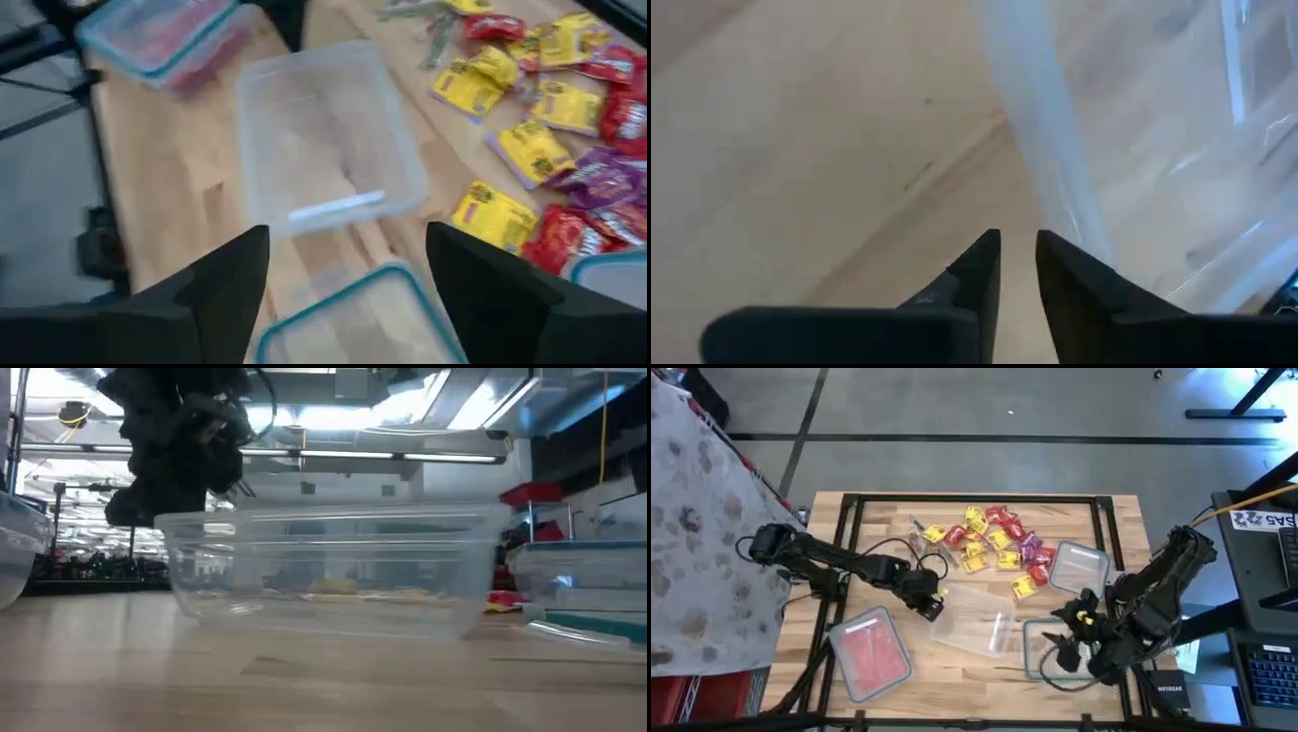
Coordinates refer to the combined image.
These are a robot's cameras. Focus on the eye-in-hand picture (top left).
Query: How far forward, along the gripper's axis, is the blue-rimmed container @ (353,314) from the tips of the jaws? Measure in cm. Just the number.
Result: 16.3
